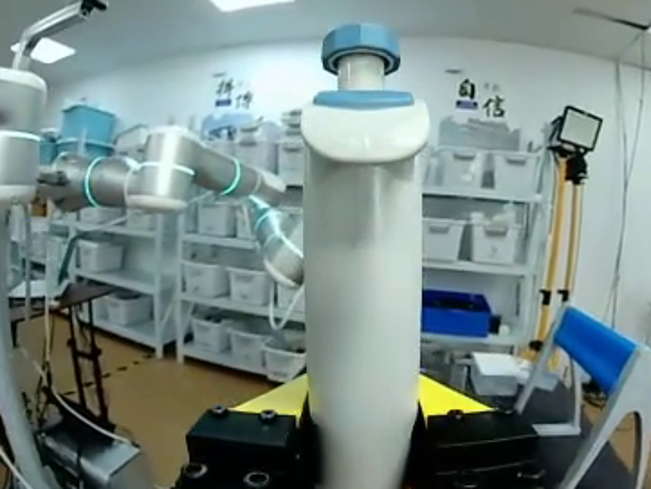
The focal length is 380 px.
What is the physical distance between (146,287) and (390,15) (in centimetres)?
269.7

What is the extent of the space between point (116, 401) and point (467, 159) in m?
2.53

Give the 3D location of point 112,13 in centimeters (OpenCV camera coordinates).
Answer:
(-177.3, -182.1, 229.5)

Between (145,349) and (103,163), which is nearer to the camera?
(103,163)

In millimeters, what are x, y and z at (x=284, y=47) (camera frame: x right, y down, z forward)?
(-380, -1639, 2883)

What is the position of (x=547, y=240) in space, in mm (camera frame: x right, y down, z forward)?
(1230, -18, 1864)

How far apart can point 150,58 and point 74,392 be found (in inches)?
123.25

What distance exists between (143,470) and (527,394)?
124.3cm

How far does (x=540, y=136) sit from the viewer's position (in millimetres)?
2355

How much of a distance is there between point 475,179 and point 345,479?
2186 mm

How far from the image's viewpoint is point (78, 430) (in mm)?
1024

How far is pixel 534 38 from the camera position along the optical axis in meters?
2.22

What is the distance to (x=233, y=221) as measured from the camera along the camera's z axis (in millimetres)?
2551

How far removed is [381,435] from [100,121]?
13.390 ft

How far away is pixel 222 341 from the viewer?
102.08 inches

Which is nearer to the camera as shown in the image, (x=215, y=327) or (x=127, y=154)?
(x=215, y=327)

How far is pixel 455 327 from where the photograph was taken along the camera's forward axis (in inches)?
79.27

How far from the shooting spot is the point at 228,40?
9.608ft

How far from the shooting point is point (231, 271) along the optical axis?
2.48 metres

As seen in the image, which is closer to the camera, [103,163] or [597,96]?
[103,163]

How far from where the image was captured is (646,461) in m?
0.29
